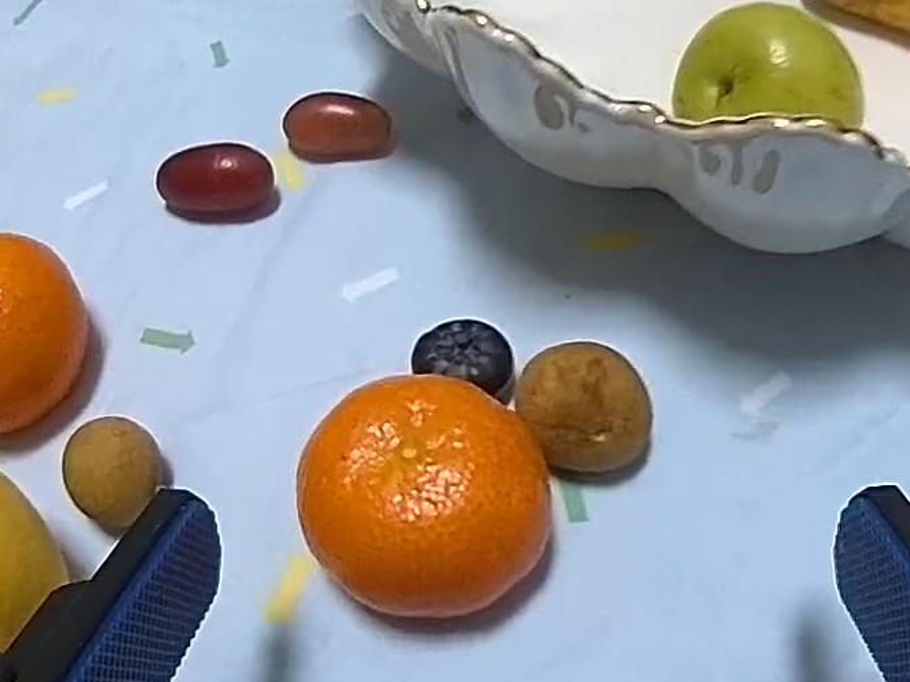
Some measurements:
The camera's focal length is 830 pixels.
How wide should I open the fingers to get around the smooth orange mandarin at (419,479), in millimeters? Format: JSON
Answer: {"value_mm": 44}
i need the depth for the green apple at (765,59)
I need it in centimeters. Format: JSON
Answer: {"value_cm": 18.2}
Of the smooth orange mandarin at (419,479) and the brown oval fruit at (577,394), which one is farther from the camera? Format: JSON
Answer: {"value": "brown oval fruit"}
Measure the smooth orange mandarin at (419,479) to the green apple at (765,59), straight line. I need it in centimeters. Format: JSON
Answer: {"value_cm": 12.0}
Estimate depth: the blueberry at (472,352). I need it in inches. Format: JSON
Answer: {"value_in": 7.0}
